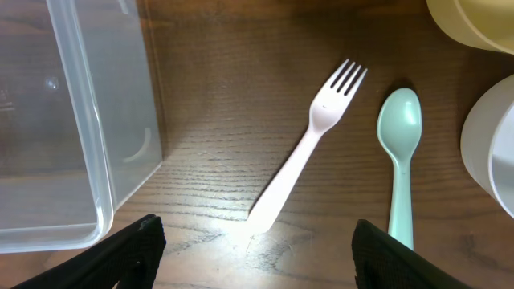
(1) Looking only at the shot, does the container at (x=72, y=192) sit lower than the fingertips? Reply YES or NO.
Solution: NO.
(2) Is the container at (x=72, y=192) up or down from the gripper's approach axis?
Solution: In the end effector's frame, pointing straight at the container at (x=72, y=192) requires the gripper to move down.
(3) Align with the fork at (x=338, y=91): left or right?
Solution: Relative to the gripper, the fork at (x=338, y=91) is on the right.
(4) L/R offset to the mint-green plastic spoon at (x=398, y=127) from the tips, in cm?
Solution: To line the gripper up with the mint-green plastic spoon at (x=398, y=127), it needs to move 10.9 centimetres to the right.
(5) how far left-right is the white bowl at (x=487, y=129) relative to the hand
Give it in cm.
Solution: For the fingers to line up with the white bowl at (x=487, y=129), the hand should shift 15.2 centimetres to the right.
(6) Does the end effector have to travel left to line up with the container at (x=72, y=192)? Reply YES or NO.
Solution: YES.
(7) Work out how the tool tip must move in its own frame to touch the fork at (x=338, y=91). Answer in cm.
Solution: The hand-frame displacement from the fingertips to the fork at (x=338, y=91) is 6.4 centimetres to the right, 2.4 centimetres up and 12.9 centimetres forward.
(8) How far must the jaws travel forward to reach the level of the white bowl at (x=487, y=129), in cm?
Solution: In the pointing direction, the distance still to close between the jaws and the white bowl at (x=487, y=129) is 8.7 centimetres.
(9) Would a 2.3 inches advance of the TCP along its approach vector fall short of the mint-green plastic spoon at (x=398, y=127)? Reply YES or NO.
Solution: YES.
